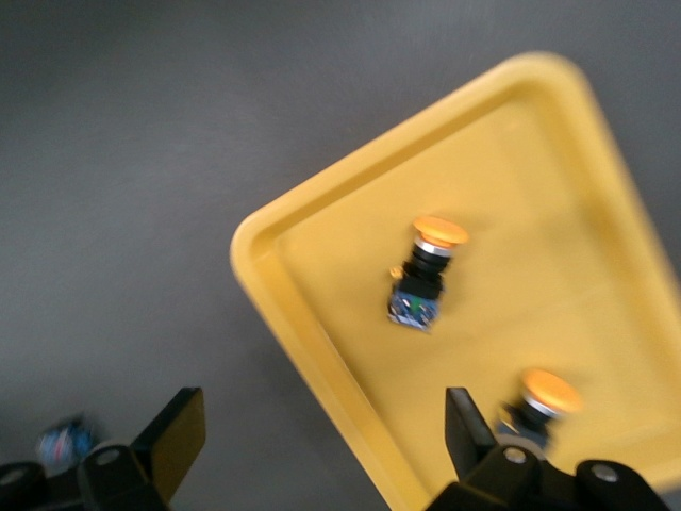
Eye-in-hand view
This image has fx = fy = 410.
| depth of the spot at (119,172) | 34.0 cm |
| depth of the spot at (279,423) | 38.5 cm |
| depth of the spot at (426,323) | 30.4 cm |
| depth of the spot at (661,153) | 27.8 cm |
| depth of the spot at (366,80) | 29.3 cm |
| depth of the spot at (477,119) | 28.7 cm |
